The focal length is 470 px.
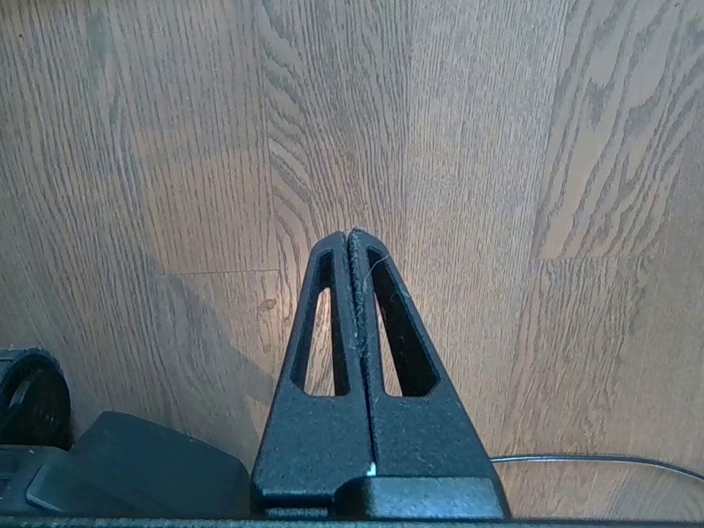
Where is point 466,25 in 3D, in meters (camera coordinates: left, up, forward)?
(-0.092, 0.193, 0.392)

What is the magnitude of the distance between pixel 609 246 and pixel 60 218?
537mm

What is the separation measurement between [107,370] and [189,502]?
175mm

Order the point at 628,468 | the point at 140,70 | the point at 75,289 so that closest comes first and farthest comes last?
the point at 140,70 → the point at 75,289 → the point at 628,468

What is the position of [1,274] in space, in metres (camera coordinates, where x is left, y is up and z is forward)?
(0.364, -0.011, 0.454)

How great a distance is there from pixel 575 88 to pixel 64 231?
488mm

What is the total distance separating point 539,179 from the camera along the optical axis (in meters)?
0.45

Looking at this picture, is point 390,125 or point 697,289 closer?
point 390,125

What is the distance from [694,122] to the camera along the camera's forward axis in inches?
17.37

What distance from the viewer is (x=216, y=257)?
1.516 ft

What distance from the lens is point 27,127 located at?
0.40 metres

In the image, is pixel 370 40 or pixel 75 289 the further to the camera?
pixel 75 289

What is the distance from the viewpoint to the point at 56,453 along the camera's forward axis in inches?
13.80

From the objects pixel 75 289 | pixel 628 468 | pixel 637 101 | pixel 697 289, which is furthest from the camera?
pixel 628 468

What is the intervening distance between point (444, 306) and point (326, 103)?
0.762ft

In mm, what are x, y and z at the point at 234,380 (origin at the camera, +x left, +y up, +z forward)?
(135, -132, 521)

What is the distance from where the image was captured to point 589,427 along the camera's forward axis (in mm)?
572

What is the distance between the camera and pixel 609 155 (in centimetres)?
44.4

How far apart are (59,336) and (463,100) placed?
0.48 m

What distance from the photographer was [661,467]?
1.999 ft

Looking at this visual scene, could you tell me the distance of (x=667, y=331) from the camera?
52.9 centimetres

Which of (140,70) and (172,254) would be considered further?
(172,254)

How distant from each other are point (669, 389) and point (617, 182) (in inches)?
10.44
